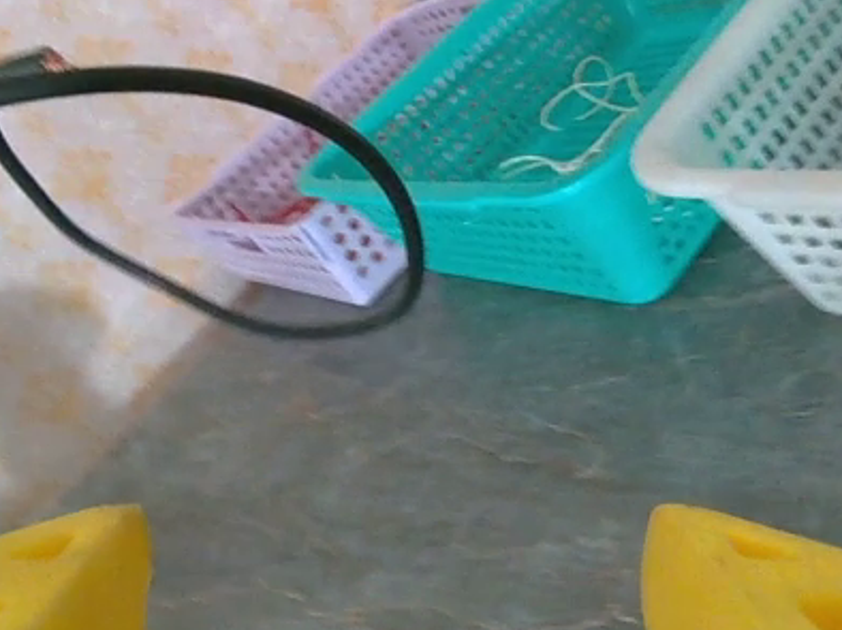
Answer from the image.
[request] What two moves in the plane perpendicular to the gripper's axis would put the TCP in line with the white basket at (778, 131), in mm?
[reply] right: 166 mm, down: 46 mm
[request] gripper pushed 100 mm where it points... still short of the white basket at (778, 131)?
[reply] yes
